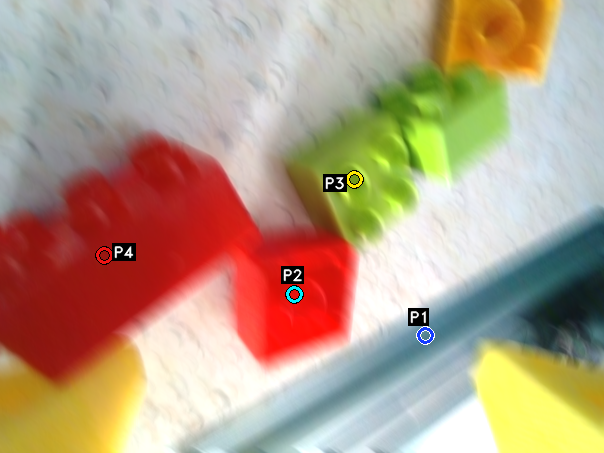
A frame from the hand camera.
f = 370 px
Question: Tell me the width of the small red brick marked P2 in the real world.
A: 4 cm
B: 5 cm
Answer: A

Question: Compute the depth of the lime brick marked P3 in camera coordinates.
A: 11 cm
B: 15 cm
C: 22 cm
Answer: A

